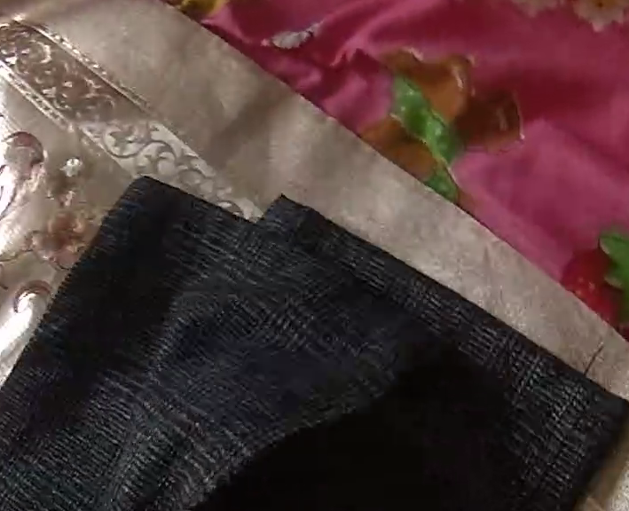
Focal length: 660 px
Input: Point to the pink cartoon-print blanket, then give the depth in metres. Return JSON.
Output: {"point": [541, 86], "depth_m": 0.215}
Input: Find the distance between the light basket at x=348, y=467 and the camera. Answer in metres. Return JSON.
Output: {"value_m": null}
